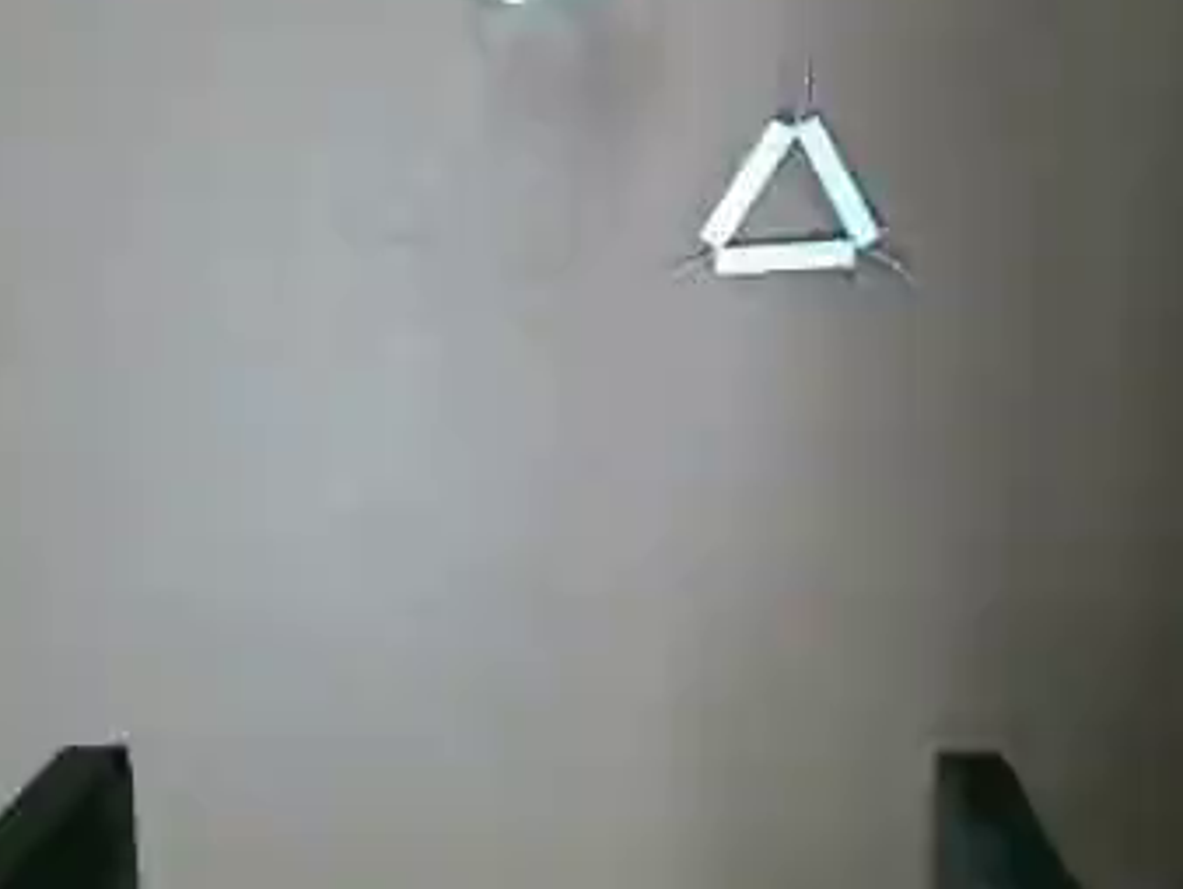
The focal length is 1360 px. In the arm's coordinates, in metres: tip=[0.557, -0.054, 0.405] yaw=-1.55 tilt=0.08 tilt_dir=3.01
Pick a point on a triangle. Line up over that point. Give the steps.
Triangle: at (806, 134)
Where the gripper would land: (623, 250)
Offset right in the picture ~ 0.073 m
Offset up in the picture ~ 0.046 m
Picture right, in the arm's axes = (cos(yaw), sin(yaw)) = (cos(-1.55), sin(-1.55)) = (0.021, -1.000)
Picture up, in the arm's axes = (-sin(yaw), cos(yaw)) = (1.000, 0.021)
Move = offset right * picture right + offset up * picture up = 0.073 * (0.021, -1.000) + 0.046 * (1.000, 0.021) = (0.048, -0.072) m
New position = tip + move = (0.557, -0.054) + (0.048, -0.072) = (0.605, -0.126) m
Length of the move = sqrt(0.048**2 + (-0.072)**2) = 0.087 m
Lined up before moving (within 0.02 m)? 0.087 >= 0.02, so no
